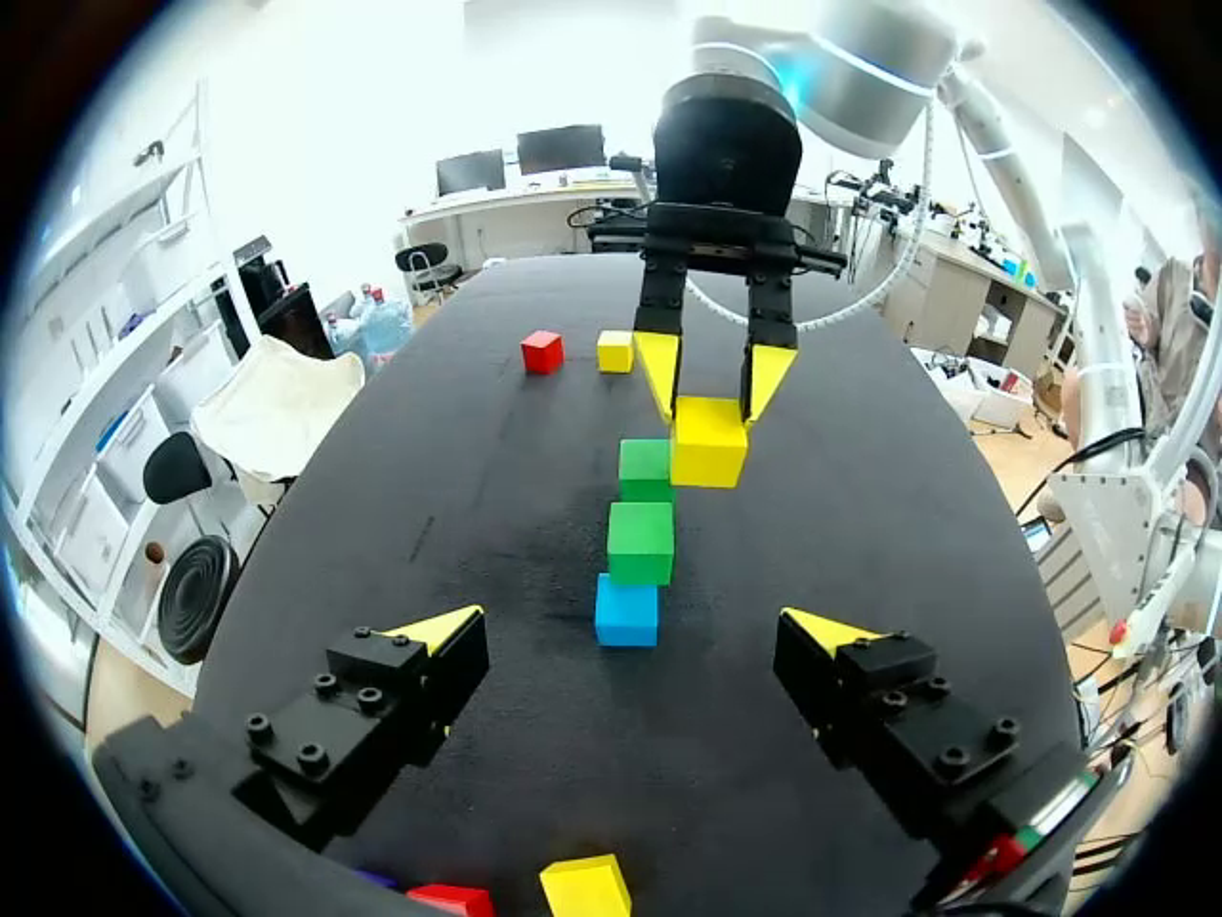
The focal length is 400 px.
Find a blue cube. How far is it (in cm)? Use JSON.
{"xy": [625, 614], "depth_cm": 18.7}
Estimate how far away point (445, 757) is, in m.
0.15
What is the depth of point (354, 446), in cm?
32.6
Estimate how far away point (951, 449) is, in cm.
30.4
